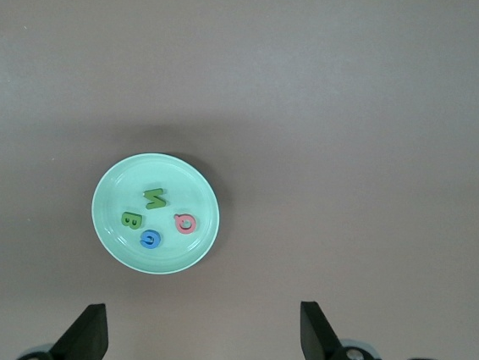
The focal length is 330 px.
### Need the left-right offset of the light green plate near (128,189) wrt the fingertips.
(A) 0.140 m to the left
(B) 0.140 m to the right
A

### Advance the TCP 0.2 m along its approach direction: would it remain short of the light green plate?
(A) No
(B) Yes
B

